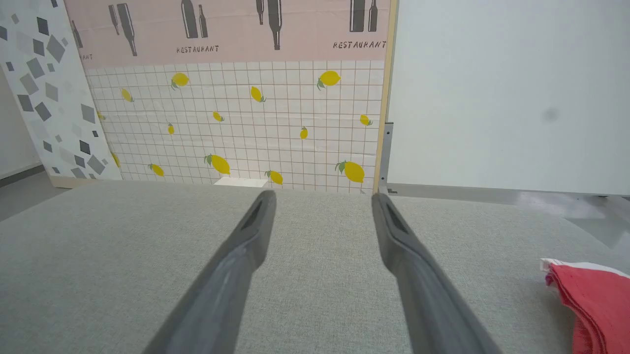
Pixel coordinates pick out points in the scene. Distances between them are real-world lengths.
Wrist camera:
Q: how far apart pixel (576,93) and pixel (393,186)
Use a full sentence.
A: Pixel (393,186) lies at a distance from pixel (576,93) of about 77.8 cm.
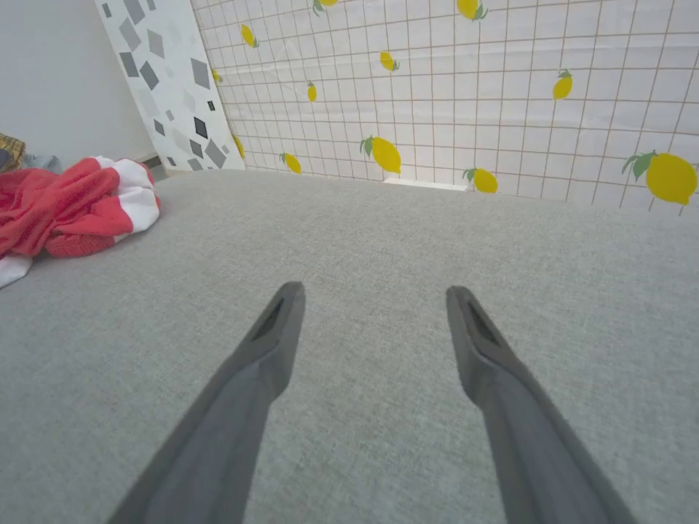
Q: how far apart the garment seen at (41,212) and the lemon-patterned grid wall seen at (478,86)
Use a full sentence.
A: The lemon-patterned grid wall seen at (478,86) lies at a distance from the garment seen at (41,212) of about 71.9 cm.
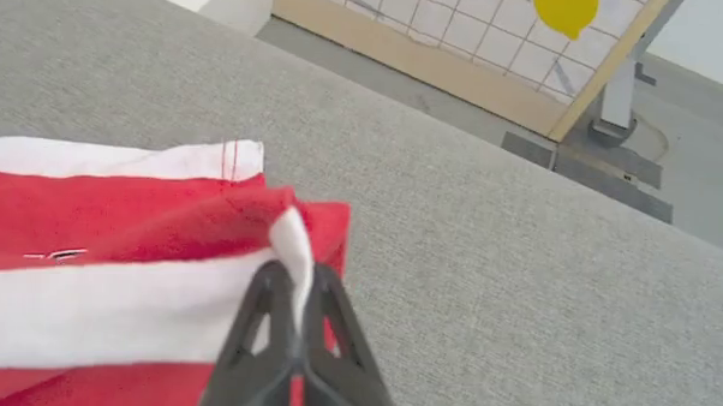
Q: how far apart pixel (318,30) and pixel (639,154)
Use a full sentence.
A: Pixel (639,154) lies at a distance from pixel (318,30) of about 50.8 cm.
